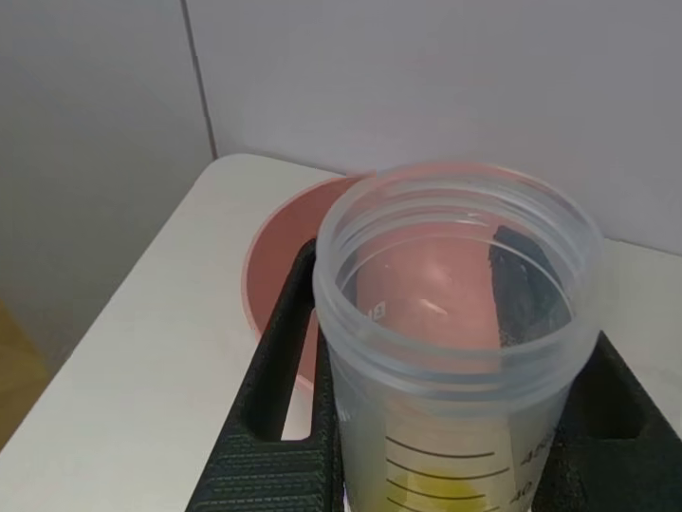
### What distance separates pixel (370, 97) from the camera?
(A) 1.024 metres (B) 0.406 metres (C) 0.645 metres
(B)

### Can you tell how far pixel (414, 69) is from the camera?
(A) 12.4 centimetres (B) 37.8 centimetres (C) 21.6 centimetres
(B)

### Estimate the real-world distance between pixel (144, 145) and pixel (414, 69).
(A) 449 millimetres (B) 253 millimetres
(B)

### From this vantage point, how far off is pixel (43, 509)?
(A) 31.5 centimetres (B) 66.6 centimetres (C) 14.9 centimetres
(A)

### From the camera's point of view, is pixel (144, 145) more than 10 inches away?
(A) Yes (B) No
(A)

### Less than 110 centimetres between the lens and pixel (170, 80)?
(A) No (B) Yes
(B)

